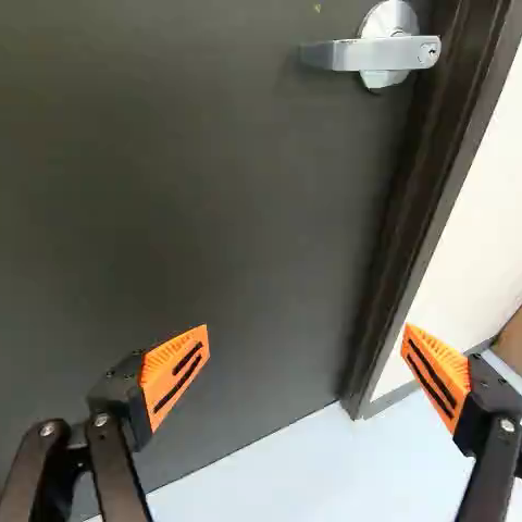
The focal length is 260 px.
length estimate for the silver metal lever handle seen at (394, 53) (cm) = 14.2
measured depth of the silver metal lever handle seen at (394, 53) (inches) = 9.7
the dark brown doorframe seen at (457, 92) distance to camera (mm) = 311
